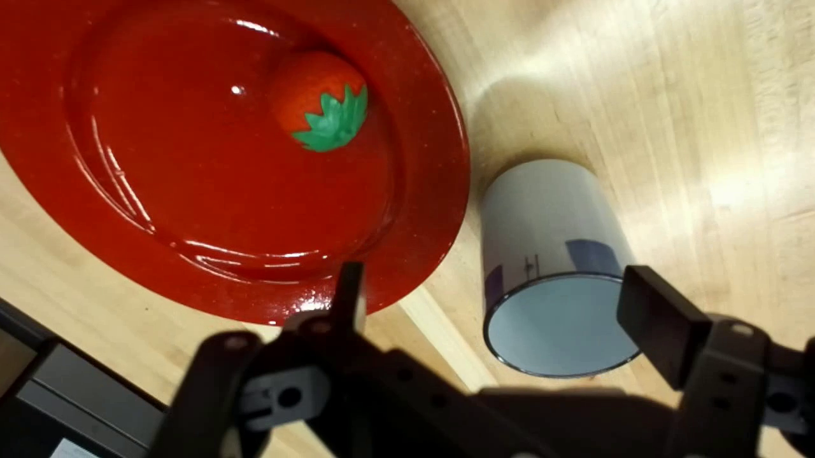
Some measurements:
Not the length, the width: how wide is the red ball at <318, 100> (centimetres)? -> About 4 cm.
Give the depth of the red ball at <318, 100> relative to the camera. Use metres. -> About 0.20 m.
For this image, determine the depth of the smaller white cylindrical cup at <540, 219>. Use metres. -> About 0.21 m.
